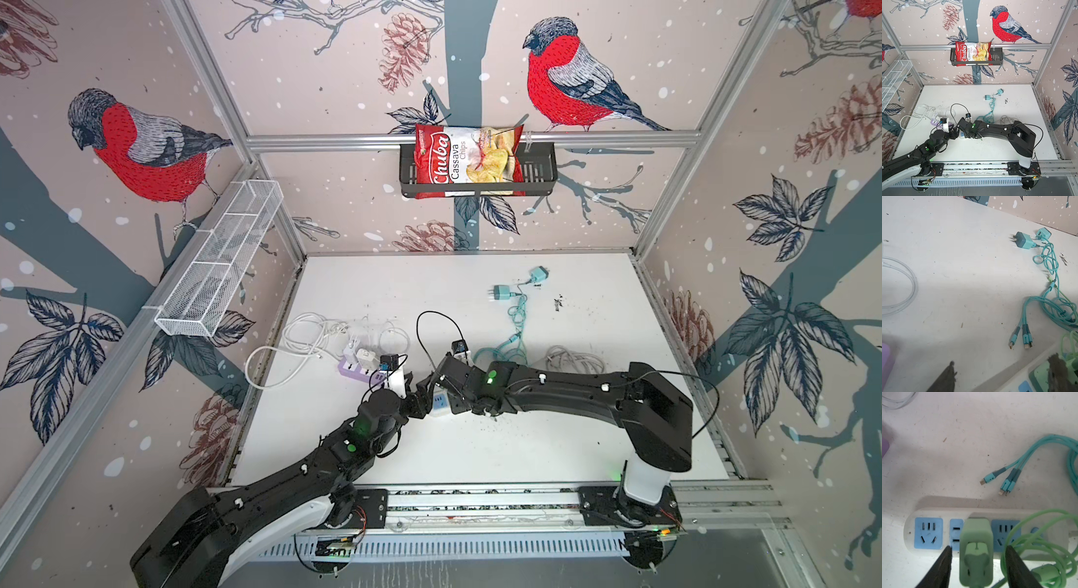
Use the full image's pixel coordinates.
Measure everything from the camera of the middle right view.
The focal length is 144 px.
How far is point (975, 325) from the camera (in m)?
0.225
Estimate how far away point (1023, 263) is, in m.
0.391
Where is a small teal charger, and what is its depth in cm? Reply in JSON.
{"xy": [1025, 241], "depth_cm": 41.6}
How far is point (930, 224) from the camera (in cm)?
32.2
